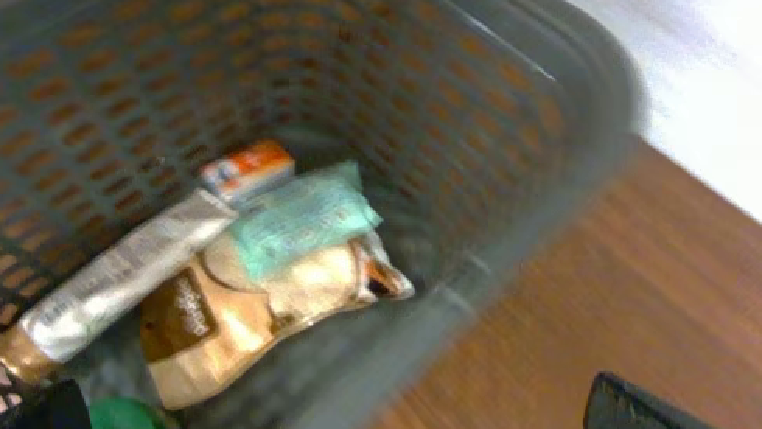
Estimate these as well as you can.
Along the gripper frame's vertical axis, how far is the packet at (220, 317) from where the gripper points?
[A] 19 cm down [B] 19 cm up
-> A
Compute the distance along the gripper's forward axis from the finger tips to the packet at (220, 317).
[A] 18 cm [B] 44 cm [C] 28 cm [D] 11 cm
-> C
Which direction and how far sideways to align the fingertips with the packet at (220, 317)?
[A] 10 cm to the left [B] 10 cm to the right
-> A
